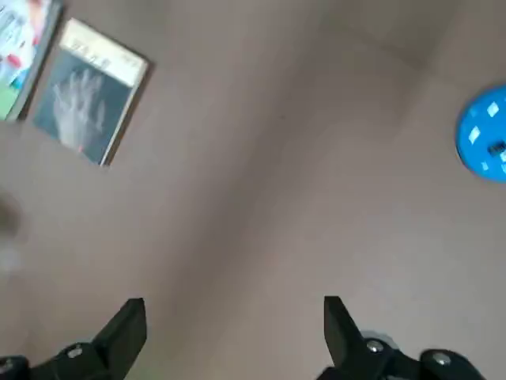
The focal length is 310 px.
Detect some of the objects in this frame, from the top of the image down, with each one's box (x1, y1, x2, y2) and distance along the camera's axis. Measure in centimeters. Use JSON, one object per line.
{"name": "colorful book", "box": [0, 0, 62, 120], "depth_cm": 55.6}
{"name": "book with hand cover", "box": [34, 19, 148, 165], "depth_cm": 55.3}
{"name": "blue round object", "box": [456, 86, 506, 182], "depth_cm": 44.0}

